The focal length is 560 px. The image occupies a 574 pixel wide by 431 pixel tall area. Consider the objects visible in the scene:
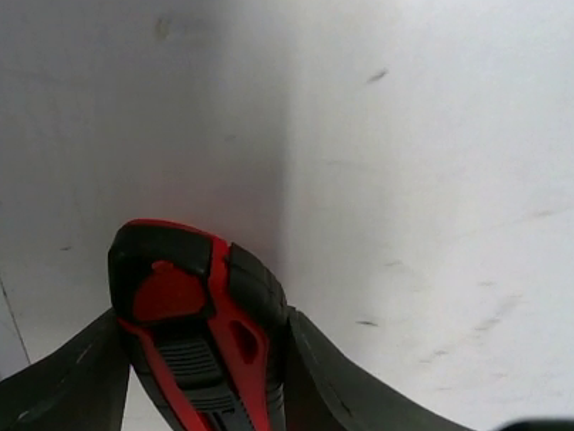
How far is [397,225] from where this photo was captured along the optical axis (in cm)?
14.4

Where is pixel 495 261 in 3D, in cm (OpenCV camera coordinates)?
(5.4, 1.2, 15.2)

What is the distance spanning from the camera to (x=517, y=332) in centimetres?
16.8

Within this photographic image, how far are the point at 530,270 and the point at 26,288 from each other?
0.139 meters

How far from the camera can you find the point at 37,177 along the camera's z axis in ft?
0.431

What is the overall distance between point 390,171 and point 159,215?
0.057m

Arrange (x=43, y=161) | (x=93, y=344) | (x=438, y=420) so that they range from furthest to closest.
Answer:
(x=43, y=161) → (x=93, y=344) → (x=438, y=420)

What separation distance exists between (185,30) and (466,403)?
0.147 m

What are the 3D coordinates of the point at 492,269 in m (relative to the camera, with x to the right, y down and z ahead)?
(0.054, 0.015, 0.154)

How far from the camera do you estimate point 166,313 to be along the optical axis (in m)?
0.124

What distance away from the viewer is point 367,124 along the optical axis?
12.8 cm

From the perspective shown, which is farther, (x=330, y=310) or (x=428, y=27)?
(x=330, y=310)

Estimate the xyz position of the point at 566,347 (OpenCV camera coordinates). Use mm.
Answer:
(83, 40, 172)

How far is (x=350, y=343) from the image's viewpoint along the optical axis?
0.551 ft

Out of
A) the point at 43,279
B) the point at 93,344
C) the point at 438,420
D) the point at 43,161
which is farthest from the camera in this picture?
the point at 43,279

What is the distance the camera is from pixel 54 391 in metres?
0.083

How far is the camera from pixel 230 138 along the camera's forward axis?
12.8 cm

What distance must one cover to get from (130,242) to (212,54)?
4.3 cm

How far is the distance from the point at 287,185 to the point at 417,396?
0.093 m

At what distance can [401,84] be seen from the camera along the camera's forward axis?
0.123 meters

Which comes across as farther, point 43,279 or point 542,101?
point 43,279

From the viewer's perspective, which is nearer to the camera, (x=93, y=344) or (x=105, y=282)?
(x=93, y=344)

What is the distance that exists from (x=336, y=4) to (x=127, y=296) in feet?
0.246
